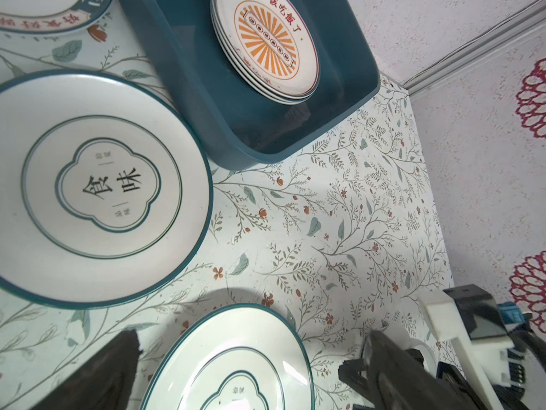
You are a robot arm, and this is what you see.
Need depth of the spot at pixel (535, 232) from the camera. Measure in centimeters. Roughly is fine. Reply in plain English. It's 57 centimetres away.
Estimate the camera's range to the spot at pixel (51, 300). Measure in centimeters. Roughly is fine. Reply in plain English. Approximately 15 centimetres.
is the spot at pixel (168, 156) nearer to camera compared to the sunburst plate seen at (266, 43)
Return a boolean. true
